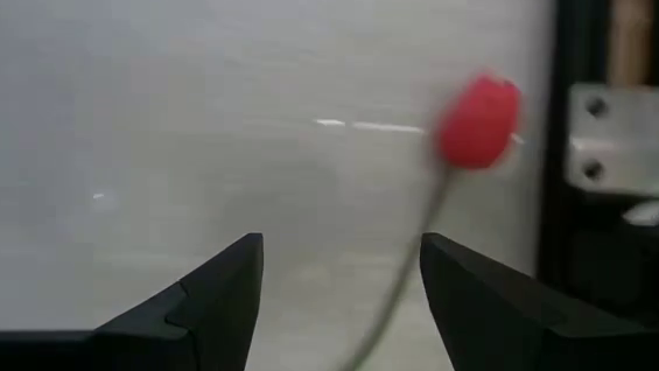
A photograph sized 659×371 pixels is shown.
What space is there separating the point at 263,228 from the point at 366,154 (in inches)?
2.75

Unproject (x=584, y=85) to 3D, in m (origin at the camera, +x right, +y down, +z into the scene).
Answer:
(0.134, -0.052, 0.202)

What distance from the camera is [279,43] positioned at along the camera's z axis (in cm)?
20.5

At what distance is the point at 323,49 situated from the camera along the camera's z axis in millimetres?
206

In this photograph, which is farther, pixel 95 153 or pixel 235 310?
pixel 95 153

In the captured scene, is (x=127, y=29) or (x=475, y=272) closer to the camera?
(x=475, y=272)

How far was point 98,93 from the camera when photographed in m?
0.201

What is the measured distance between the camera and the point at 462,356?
86 millimetres

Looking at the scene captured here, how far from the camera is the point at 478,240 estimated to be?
21.4 cm

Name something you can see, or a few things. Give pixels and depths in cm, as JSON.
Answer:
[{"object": "red tulip", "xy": [479, 121], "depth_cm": 18.7}]

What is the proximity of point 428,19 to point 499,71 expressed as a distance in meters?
0.049

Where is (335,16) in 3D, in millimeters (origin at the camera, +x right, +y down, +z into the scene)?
(3, -92, 206)

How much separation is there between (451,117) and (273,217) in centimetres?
10.7

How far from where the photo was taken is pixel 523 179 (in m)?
0.214

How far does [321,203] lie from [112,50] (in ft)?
0.463

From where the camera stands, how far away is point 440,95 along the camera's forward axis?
0.210 m

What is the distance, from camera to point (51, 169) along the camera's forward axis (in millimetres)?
201
